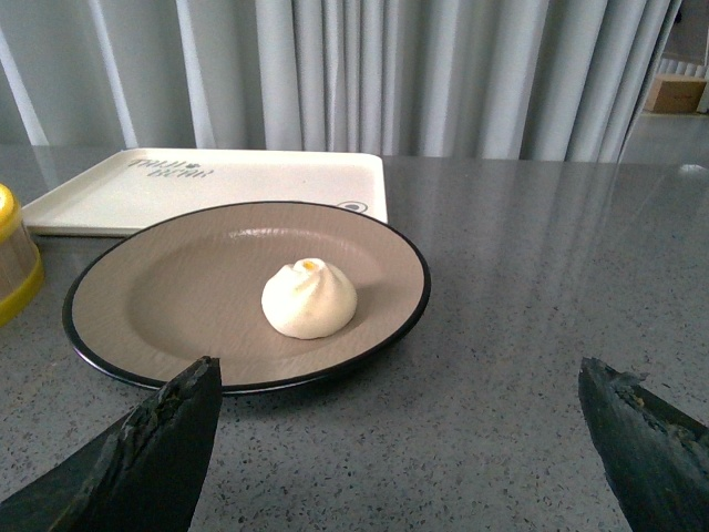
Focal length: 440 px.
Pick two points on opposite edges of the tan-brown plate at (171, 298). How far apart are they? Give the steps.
Physical size ≈ 21.1 cm
Edge pixels: (65, 325), (427, 271)
Size in pixels = √((427 − 65)² + (325 − 271)²) = 366 px
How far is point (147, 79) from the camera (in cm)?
66.3
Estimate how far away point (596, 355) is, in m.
0.295
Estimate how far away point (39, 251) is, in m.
0.412
